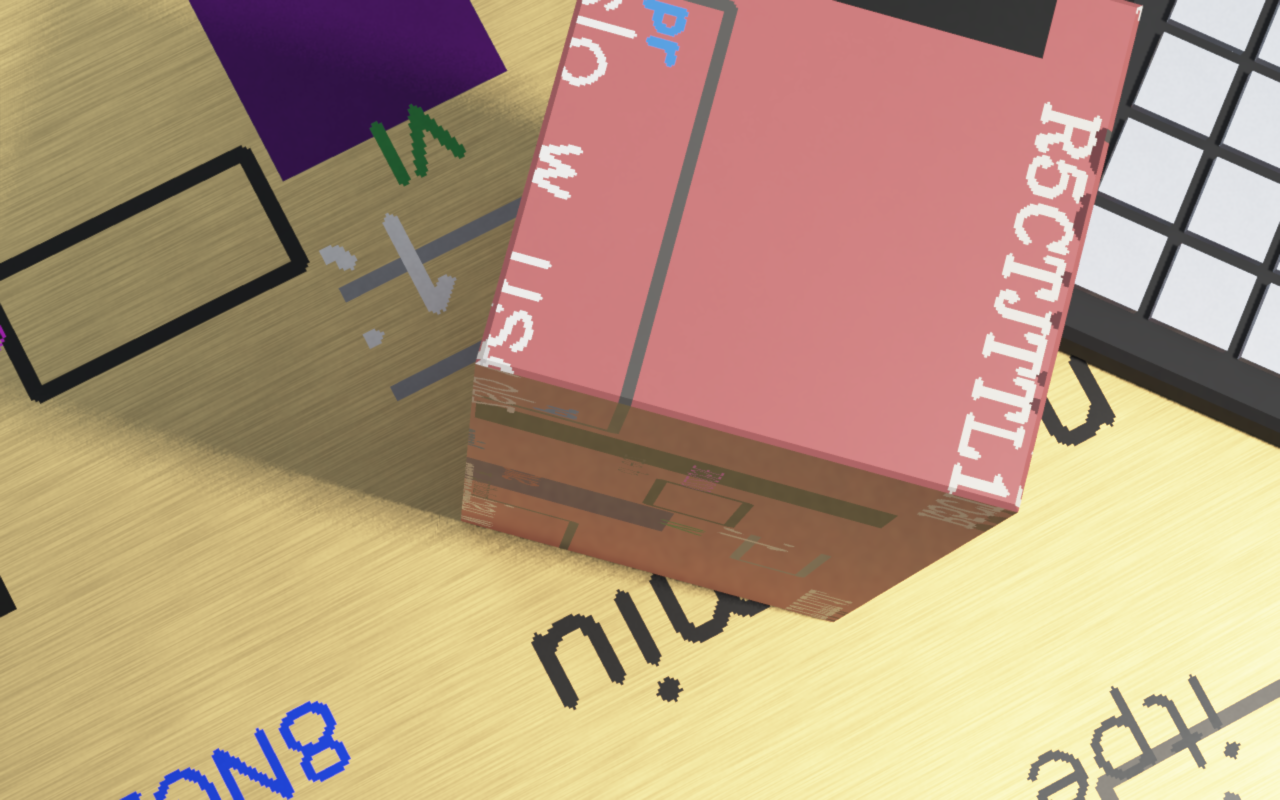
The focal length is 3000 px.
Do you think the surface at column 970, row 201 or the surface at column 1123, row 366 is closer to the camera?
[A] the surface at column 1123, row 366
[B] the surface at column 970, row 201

B

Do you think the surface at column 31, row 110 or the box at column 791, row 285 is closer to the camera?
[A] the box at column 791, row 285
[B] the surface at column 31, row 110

A

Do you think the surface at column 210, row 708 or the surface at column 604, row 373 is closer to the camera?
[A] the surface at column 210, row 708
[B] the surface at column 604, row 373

B

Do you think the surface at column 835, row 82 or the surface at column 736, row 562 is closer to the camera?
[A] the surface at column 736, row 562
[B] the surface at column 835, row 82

B

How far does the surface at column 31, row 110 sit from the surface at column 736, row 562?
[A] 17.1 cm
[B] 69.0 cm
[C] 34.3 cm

A

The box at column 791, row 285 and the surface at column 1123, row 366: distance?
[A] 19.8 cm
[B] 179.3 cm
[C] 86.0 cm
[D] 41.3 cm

A

